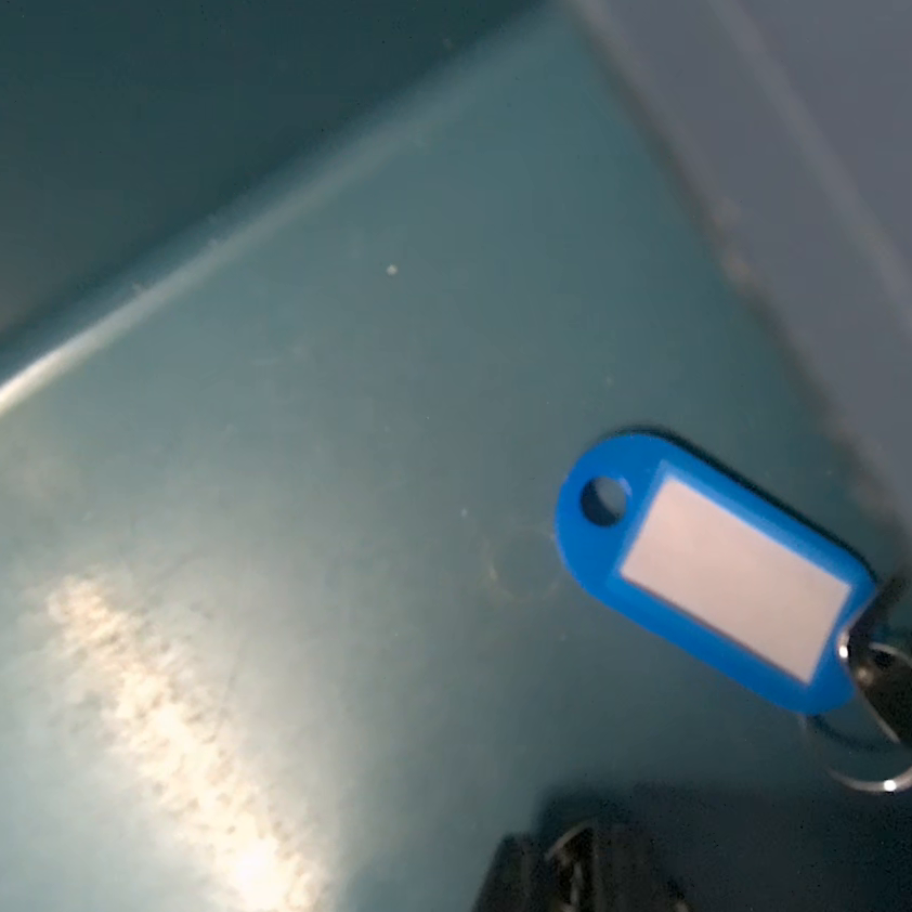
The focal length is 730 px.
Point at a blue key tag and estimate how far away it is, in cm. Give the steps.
Pixel: (680, 546)
Endpoints: (566, 479), (837, 640)
Apparent size = sqrt((837 - 566)**2 + (640 - 479)**2) = 315 px
Physical size ~ 4.2 cm
Distance = focal length * physical size / apparent size = 730 * 4.2 / 315 = 9.7 cm
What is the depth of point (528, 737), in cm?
10.4
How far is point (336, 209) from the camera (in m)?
0.100
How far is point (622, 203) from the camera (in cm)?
10.2
